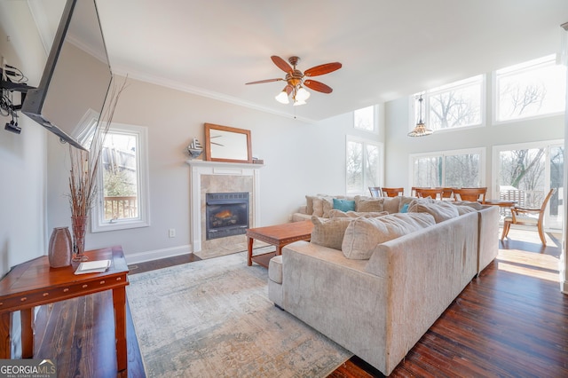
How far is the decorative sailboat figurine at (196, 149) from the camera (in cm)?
367.4
